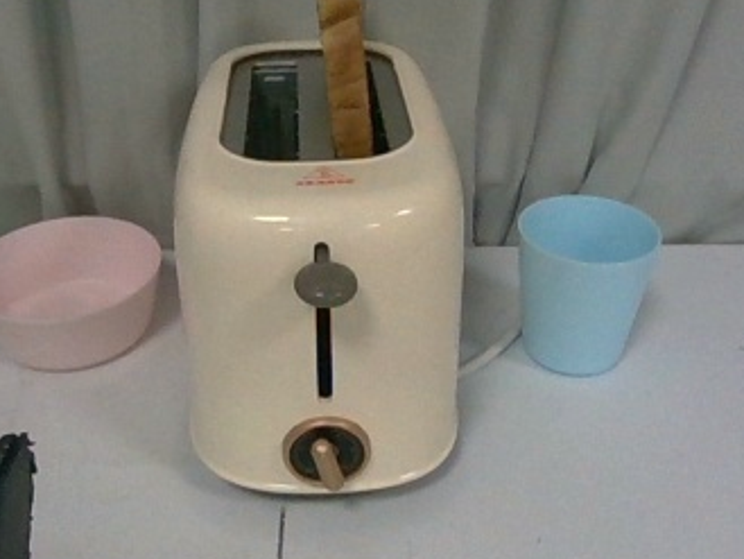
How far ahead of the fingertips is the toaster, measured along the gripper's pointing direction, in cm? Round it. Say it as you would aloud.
twenty-three centimetres

